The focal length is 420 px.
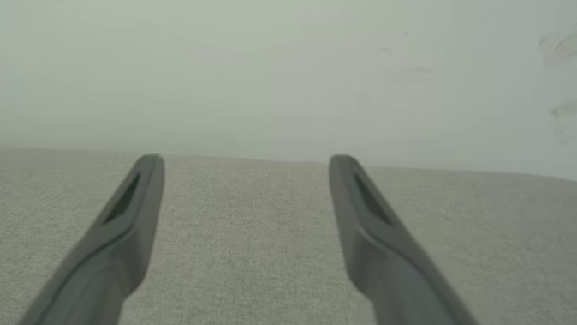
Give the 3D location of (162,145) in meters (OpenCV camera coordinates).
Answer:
(-0.207, -0.028, 0.666)

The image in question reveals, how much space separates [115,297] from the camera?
0.247 ft

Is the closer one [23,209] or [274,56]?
[23,209]

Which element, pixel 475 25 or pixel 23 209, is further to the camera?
pixel 475 25

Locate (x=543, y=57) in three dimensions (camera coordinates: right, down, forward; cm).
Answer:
(33.7, -14.0, 58.1)

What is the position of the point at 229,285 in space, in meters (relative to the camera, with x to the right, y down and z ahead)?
(-0.045, 0.092, 0.312)

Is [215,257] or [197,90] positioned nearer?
[215,257]

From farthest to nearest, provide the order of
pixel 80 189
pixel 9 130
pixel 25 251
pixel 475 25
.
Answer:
1. pixel 9 130
2. pixel 475 25
3. pixel 80 189
4. pixel 25 251

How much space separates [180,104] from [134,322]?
0.411 meters

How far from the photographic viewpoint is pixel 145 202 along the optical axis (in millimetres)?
90

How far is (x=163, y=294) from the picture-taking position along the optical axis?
301 millimetres

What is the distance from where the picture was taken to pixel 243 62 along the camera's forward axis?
598mm

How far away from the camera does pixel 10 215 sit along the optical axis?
1.218 feet

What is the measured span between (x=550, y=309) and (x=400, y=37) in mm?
375

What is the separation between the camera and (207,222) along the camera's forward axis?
376 millimetres

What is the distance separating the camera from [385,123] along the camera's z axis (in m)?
0.636

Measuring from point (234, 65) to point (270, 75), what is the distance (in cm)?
5.4

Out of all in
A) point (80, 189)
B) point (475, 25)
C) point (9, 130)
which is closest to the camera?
point (80, 189)

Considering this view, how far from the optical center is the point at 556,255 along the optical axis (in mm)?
375

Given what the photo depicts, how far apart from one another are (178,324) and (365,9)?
1.489ft

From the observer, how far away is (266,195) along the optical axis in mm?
425

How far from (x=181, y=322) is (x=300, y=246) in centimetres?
11.7

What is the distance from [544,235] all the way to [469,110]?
0.869 feet
